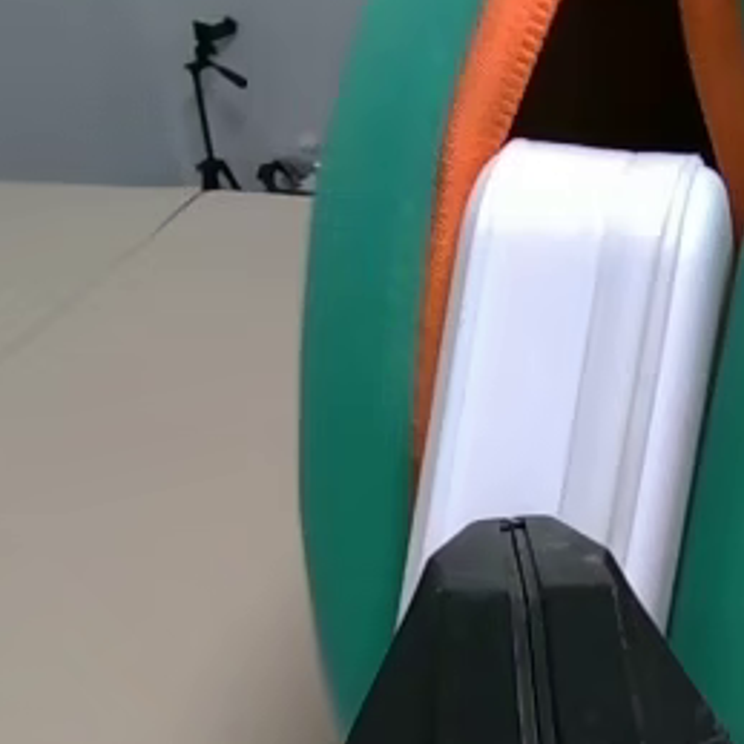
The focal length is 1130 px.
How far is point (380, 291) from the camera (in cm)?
15.1
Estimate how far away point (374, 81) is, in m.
0.15
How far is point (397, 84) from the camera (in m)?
0.15
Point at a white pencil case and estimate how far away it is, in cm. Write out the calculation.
Position in the image: (567, 369)
Edge pixels: (441, 364), (701, 410)
Apparent size = sqrt((701 - 441)^2 + (410 - 364)^2) = 264 px
True size ≈ 3.2 cm
Distance = focal length * true size / apparent size = 1130 * 3.2 / 264 = 13.7 cm
